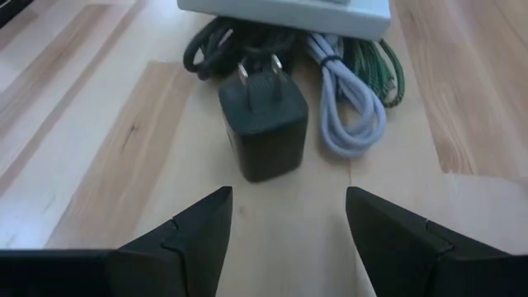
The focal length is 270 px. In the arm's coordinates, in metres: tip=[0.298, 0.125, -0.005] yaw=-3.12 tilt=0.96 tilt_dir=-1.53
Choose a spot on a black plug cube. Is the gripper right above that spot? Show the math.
Black plug cube: at (263, 129)
Going straight down, the gripper lands at: (289, 208)
Gap right in the image ≈ -0.011 m
Gap up in the image ≈ 0.015 m
Image right, in the arm's axes = (cos(yaw), sin(yaw)) = (cos(-3.12), sin(-3.12)) = (-1.000, -0.022)
Image up, in the arm's axes = (-sin(yaw), cos(yaw)) = (0.022, -1.000)
Move = gap right × image right + gap up × image up = -0.011 × (-1.000, -0.022) + 0.015 × (0.022, -1.000) = (0.011, -0.015) m
New position = tip + move = (0.298, 0.125) + (0.011, -0.015) = (0.309, 0.110) m
Distance to move = √(0.011² + (-0.015)²) = 0.019 m
Lined up (within 0.02 m)? 0.019 < 0.02, so yes
